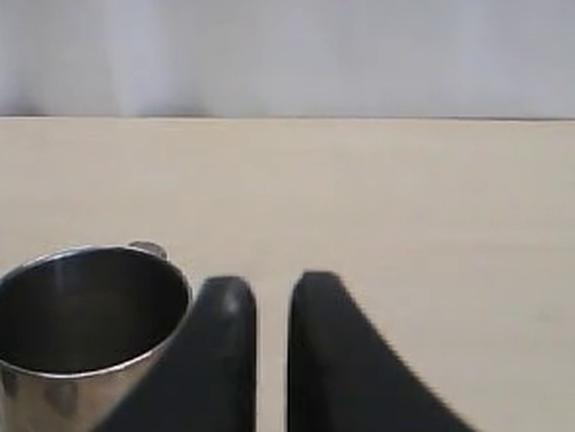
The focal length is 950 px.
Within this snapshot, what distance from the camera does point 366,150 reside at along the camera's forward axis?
0.713 meters

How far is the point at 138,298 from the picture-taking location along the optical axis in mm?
408

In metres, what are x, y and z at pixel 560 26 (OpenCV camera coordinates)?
(0.207, -0.144, 0.730)

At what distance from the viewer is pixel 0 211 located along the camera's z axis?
62.4 centimetres

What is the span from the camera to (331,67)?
0.746 m

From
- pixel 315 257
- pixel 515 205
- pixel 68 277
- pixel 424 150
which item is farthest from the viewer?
pixel 424 150

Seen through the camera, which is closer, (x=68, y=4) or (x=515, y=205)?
(x=515, y=205)

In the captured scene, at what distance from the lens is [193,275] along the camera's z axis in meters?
0.562

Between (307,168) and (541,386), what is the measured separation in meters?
0.256

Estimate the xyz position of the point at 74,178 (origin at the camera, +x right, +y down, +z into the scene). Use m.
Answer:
(-0.150, -0.026, 0.668)

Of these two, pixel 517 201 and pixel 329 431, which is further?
pixel 517 201

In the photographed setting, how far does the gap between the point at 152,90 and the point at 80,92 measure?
0.191 ft

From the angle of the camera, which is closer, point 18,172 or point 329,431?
point 329,431

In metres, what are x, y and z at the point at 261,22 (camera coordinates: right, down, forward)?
(-0.020, -0.148, 0.725)

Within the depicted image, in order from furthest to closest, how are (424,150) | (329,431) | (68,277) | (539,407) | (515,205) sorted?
(424,150)
(515,205)
(539,407)
(68,277)
(329,431)

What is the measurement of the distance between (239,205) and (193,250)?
6.2 centimetres

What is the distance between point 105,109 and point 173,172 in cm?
12.4

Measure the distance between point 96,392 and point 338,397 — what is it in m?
0.271

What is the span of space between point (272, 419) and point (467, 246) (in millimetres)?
198

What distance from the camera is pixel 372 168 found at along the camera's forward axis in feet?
2.256

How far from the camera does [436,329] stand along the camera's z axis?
522mm

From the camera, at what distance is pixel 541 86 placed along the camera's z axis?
75.8cm

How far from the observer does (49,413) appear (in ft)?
1.146
